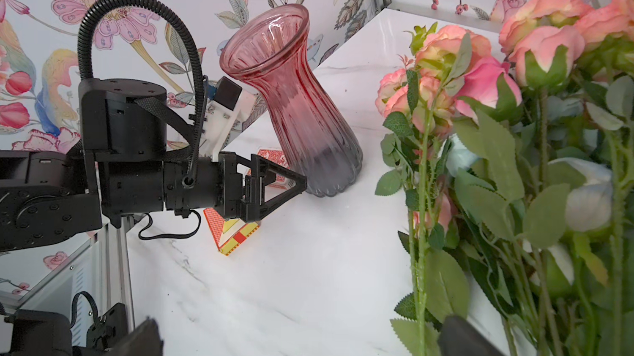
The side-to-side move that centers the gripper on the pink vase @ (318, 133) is 2.0 cm to the right.
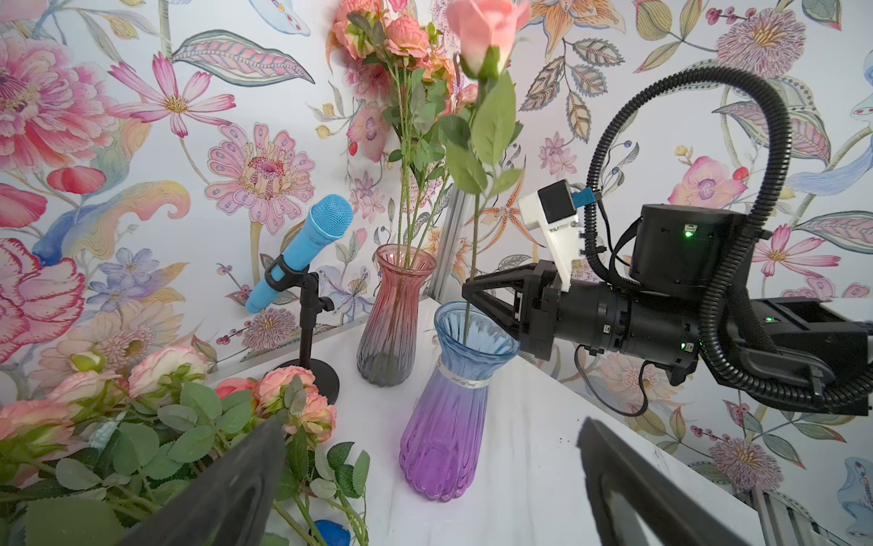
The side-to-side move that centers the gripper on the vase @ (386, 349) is 7.6 cm to the left.
